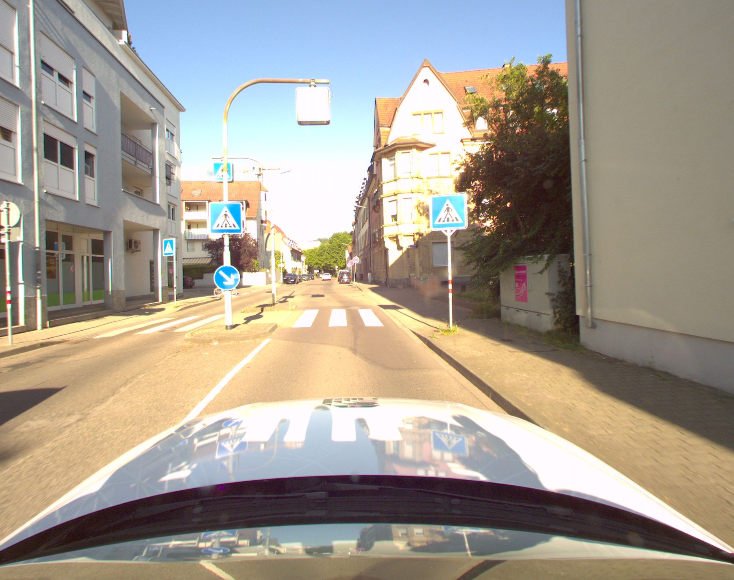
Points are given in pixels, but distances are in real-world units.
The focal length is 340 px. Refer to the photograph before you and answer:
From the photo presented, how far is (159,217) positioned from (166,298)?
4285 millimetres

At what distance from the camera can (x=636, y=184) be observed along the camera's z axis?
486 centimetres

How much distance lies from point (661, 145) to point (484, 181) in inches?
190

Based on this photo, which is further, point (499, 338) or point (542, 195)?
point (542, 195)

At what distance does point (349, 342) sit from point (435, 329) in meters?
2.25

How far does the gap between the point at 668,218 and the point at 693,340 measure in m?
1.49

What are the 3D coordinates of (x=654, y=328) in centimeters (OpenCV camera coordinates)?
(382, 50, 485)

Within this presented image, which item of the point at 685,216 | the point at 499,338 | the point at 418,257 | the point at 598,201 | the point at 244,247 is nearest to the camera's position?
the point at 685,216

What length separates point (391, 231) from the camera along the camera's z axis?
26.2m

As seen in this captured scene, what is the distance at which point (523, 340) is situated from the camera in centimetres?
683

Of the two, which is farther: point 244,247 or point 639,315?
point 244,247

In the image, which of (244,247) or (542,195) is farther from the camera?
(244,247)

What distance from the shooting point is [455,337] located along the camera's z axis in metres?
7.25

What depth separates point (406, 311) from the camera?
1255cm

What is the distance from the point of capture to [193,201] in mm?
44074

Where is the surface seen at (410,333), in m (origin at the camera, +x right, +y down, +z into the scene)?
(1.03, 1.04, 8.52)

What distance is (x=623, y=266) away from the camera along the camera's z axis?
5.21 m

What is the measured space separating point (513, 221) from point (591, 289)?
437cm

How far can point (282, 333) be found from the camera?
27.3ft

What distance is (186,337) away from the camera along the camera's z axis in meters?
7.60

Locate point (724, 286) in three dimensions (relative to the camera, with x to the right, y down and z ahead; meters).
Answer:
(3.84, -0.05, 3.95)

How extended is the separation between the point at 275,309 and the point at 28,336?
7.27m

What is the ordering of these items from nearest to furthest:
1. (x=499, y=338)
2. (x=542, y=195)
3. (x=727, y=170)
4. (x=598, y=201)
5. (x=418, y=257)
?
(x=727, y=170), (x=598, y=201), (x=499, y=338), (x=542, y=195), (x=418, y=257)
